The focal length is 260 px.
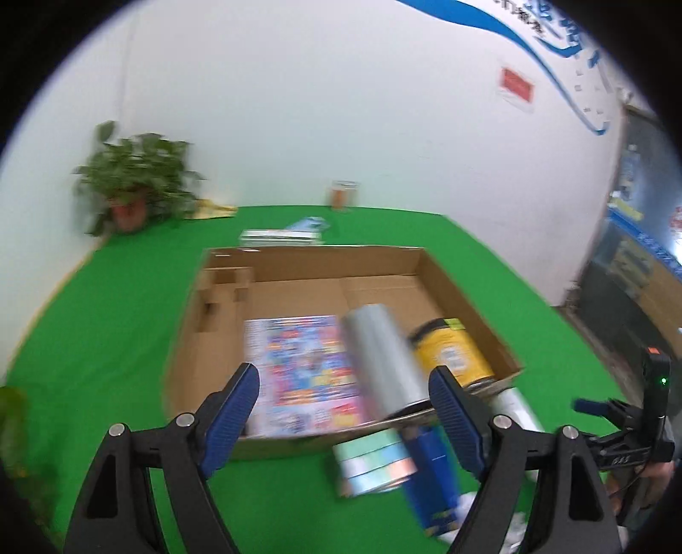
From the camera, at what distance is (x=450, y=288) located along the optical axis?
1.494 ft

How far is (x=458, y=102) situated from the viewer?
31.89 inches

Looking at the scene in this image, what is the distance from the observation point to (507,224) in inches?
48.63

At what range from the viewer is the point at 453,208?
1121 millimetres

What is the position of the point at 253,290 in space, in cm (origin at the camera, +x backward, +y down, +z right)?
(-47.5, -0.6, -16.6)

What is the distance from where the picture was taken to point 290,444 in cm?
21.2

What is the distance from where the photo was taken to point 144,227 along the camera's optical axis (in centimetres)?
69.7

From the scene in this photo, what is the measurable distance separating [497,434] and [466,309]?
0.380 m

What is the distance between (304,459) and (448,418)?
0.228m

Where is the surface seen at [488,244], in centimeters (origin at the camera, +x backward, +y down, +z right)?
(-129.3, -27.4, 81.9)

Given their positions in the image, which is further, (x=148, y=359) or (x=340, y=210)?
(x=340, y=210)

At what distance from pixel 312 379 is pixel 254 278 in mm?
276

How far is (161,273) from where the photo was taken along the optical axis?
498mm

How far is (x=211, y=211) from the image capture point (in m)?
0.824

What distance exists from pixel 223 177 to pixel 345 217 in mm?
488

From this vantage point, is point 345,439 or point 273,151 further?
point 273,151

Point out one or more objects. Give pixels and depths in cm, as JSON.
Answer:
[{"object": "potted plant", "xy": [136, 183], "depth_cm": 58.1}, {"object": "pastel box", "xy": [375, 466], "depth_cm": 20.2}, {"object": "colourful booklet", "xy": [305, 370], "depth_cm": 31.0}, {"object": "blue box", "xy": [431, 477], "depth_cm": 20.6}, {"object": "cardboard box", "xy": [443, 280], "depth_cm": 47.6}, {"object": "silver cylinder", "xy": [381, 358], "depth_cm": 29.3}]
